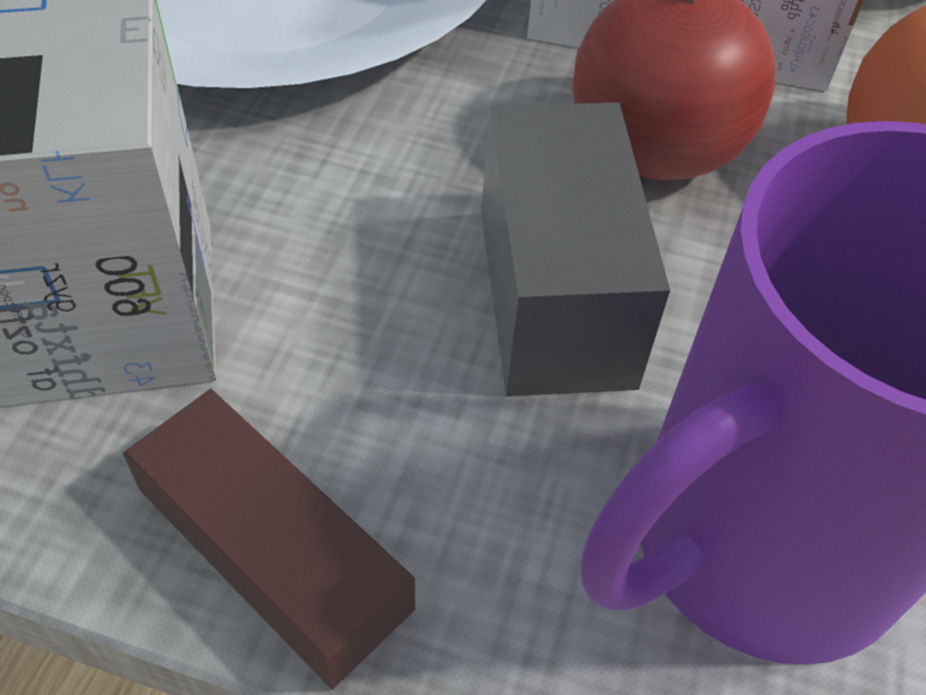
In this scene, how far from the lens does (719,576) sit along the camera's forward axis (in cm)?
24.1

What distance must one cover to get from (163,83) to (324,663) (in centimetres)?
15.3

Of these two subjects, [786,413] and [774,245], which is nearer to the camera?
[786,413]

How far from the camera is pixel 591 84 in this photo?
33.3cm

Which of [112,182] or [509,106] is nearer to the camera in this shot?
[112,182]

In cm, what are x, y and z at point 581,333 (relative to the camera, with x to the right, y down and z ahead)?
(3.3, -0.4, 28.2)

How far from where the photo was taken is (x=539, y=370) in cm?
29.5

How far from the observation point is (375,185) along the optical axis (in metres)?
0.36

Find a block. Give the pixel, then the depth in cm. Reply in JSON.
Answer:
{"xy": [569, 250], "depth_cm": 27.7}

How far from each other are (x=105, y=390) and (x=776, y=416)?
197 millimetres

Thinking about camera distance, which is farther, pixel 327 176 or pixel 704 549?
pixel 327 176

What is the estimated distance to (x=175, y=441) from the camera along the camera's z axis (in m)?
0.27

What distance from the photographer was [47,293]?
261 mm

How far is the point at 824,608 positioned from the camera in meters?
0.23

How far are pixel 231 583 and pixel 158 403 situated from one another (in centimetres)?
6.5

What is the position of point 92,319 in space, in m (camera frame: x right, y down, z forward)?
(-0.100, -0.007, 0.272)

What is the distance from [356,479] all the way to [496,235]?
8.6 cm

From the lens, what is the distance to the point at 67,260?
252mm
